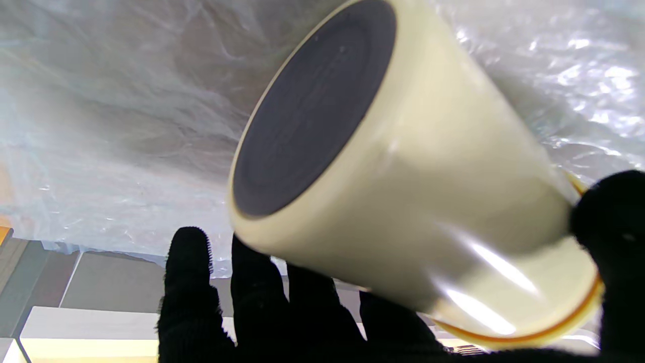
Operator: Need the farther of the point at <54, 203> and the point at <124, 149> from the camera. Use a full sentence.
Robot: Of the point at <54, 203> and the point at <124, 149>, the one farther from the camera is the point at <54, 203>.
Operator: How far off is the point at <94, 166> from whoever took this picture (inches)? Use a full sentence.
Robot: Relative to the camera, the point at <94, 166> sits at a depth of 6.7 inches.
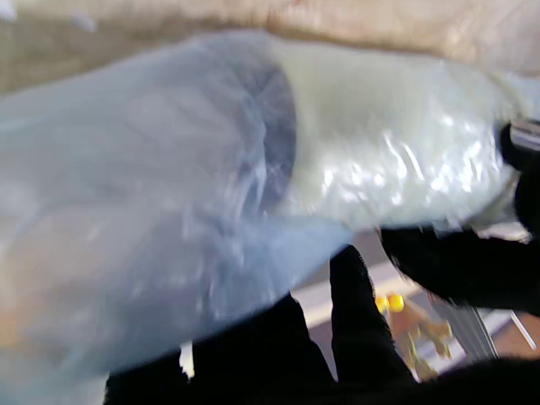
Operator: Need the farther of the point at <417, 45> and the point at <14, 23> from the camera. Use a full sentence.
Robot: Of the point at <417, 45> and the point at <14, 23>, the one farther from the camera is the point at <417, 45>.
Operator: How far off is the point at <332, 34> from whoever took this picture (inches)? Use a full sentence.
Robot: Relative to the camera, the point at <332, 34> sits at a depth of 5.1 inches.
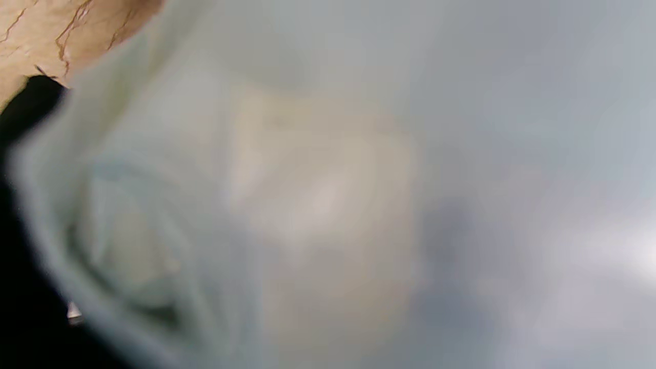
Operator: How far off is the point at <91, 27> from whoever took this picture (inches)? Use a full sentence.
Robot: Relative to the camera, the point at <91, 27> sits at a depth of 11.9 inches.
